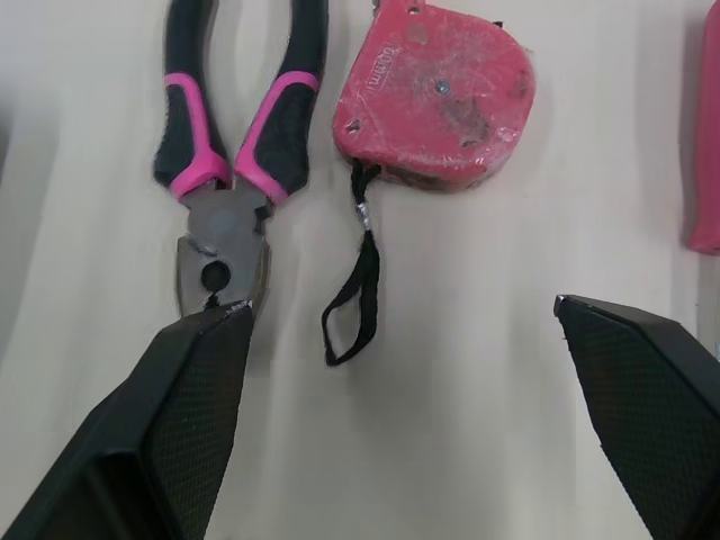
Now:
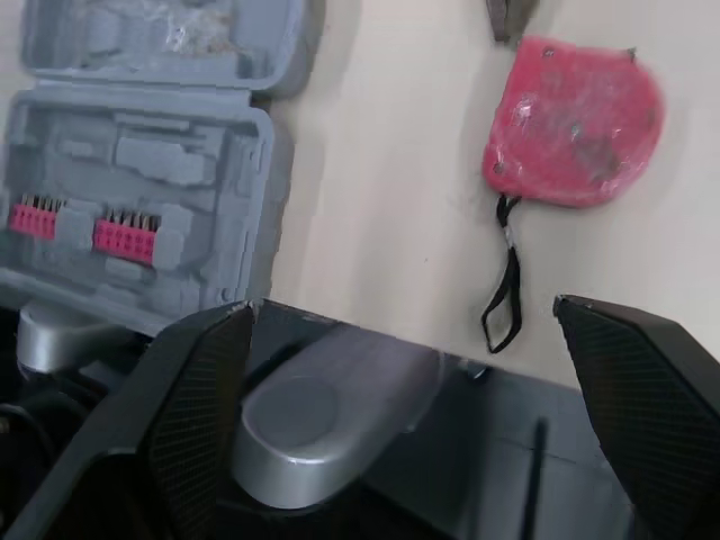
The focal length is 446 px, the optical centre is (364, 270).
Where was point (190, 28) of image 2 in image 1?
out of view
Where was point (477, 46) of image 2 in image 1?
hidden
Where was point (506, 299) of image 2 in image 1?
moved
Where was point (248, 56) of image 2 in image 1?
out of view
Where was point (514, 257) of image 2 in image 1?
moved
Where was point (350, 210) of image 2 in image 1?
out of view
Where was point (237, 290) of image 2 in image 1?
out of view
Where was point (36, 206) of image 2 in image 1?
out of view
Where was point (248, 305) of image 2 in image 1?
on the gripper
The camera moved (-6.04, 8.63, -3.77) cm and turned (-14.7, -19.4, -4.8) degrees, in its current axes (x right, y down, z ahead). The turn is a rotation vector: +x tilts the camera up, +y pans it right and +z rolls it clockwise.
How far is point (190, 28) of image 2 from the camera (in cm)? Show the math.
In image 1: out of view, so can't triangulate
Depth by eye ≈ 23.7 cm
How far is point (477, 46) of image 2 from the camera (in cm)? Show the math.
In image 1: hidden, so can't triangulate
Depth by eye ≈ 18.9 cm
